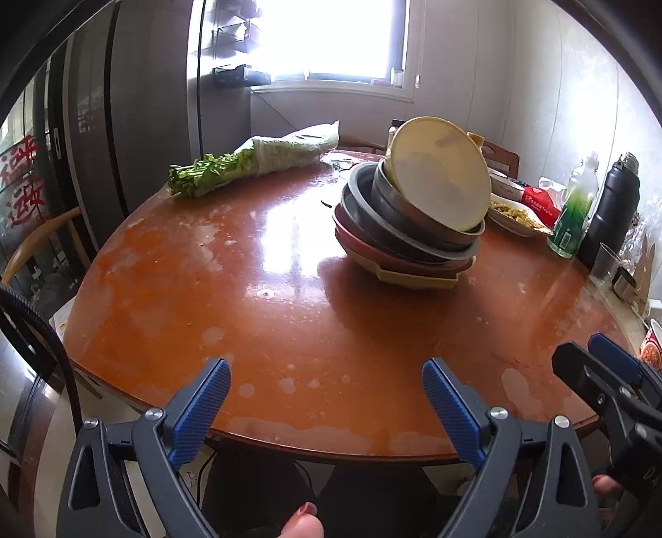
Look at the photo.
**Given 0.4 m, is the point at (465, 229) nearer the camera than that?**
yes

**Could you estimate how far the point at (332, 155) is from the camera (m)?**
Seen from the camera, the point at (332, 155) lies at a depth of 0.661 m.

**Give me the depth of the point at (452, 234). (Unit: m)**
The z-distance from the camera to the point at (452, 234) is 0.186 m.

**Depth of the point at (412, 232) from the viewer (m)?**
From where the picture was taken, the point at (412, 232) is about 0.190 m away.

**Give the 3D distance separating the point at (465, 229) and the point at (412, 232). (Unit: m)**
The distance separating the point at (465, 229) and the point at (412, 232) is roughly 0.059 m.

